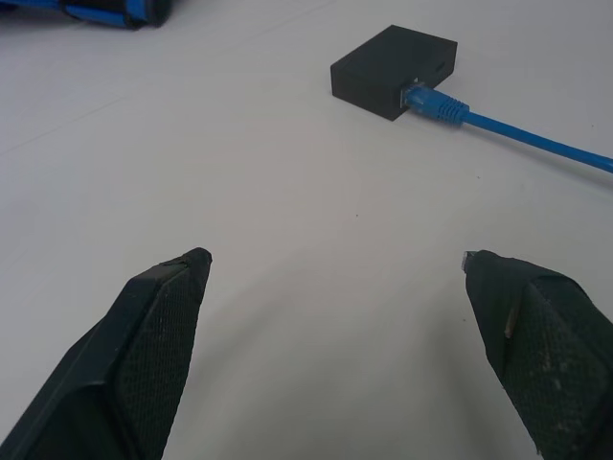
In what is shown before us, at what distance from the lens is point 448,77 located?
217 mm

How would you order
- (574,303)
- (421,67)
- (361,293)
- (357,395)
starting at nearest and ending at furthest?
(574,303), (357,395), (361,293), (421,67)

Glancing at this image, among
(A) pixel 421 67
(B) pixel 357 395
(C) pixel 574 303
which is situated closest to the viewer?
(C) pixel 574 303

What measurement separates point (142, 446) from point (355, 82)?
0.622 ft

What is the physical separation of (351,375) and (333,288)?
3.3 centimetres

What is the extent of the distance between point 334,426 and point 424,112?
15.5 cm

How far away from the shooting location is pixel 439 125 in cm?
19.2

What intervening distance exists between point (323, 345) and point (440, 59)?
0.167 m

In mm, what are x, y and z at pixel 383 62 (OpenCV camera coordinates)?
(42, -92, 204)

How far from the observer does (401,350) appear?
0.117 metres

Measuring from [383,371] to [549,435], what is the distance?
0.052m

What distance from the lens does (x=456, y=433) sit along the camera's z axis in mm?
91

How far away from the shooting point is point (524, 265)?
0.078 meters

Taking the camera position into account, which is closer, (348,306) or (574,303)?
(574,303)

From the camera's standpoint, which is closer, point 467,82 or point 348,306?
point 348,306

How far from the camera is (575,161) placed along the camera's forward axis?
160 millimetres

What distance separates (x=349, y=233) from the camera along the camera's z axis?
6.11 inches

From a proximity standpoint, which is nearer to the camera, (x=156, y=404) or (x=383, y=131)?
(x=156, y=404)

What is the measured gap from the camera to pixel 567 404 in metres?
0.061

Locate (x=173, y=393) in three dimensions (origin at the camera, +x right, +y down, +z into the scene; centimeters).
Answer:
(-2.7, 3.3, 7.6)

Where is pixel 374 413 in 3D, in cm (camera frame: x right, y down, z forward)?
(1.9, 5.0, 10.4)

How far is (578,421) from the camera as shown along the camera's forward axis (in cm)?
5.9

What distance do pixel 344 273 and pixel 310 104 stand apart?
0.398 feet
